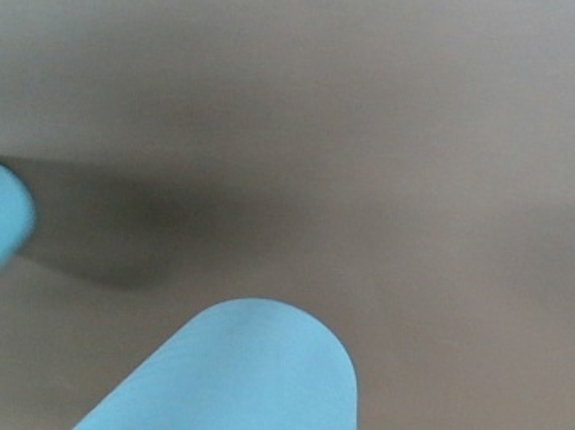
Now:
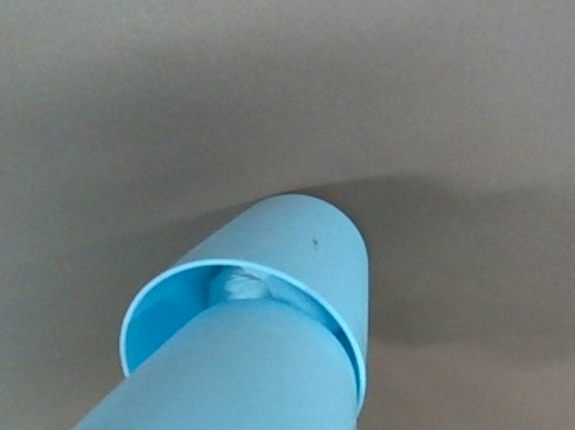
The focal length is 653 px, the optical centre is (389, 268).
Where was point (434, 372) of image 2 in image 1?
[80, 301]
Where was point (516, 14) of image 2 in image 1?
[154, 77]
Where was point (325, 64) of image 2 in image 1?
[24, 69]
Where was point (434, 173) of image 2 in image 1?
[92, 163]
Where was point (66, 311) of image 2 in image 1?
out of view
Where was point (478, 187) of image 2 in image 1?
[120, 180]
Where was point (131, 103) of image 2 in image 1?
out of view
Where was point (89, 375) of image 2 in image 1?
out of view
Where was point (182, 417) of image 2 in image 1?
moved
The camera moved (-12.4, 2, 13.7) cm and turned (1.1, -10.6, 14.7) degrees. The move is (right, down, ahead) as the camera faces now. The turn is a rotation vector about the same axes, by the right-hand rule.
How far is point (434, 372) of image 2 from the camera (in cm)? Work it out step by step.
Same point in image 1: (80, 301)
Lens distortion: small
Without the rotation = (80, 301) rotated by (-1.1, 10.6, -14.7) degrees = (234, 369)
Shift in x = 234 - 434 = -200 px
Pixels from centre = 234 - 389 = -155 px
Depth = (focal length * move right - pixels from centre * move ahead) / shift = (653 * (-12.4) - (-155) * 13.7) / (-200) = (-8097.2 - (-2123.5)) / (-200) = -5973.7 / (-200) = 29.9 cm
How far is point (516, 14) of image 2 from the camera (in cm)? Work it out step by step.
Same point in image 1: (154, 77)
Lens distortion: small
Without the rotation = (154, 77) rotated by (-1.1, 10.6, -14.7) degrees = (247, 147)
Shift in x = 247 - 516 = -269 px
Pixels from centre = 247 - 389 = -142 px
Depth = (focal length * move right - pixels from centre * move ahead) / shift = (653 * (-12.4) - (-142) * 13.7) / (-269) = (-8097.2 - (-1945.4)) / (-269) = -6151.8 / (-269) = 22.9 cm
